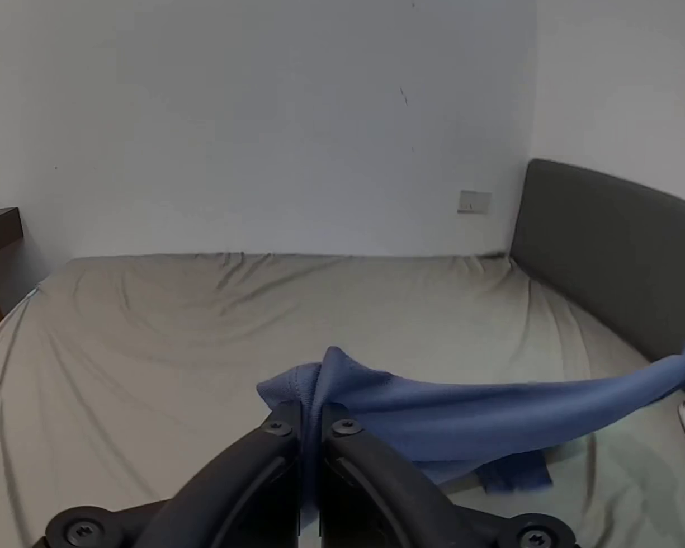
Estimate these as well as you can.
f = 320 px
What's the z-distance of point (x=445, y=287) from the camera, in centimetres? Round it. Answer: about 109 cm
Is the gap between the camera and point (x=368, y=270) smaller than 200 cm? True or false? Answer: true
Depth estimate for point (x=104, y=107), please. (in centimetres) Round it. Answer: about 82 cm
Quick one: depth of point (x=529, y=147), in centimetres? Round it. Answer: about 125 cm
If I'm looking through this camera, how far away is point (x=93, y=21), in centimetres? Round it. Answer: about 66 cm
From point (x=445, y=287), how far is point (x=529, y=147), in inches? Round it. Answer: about 33 in
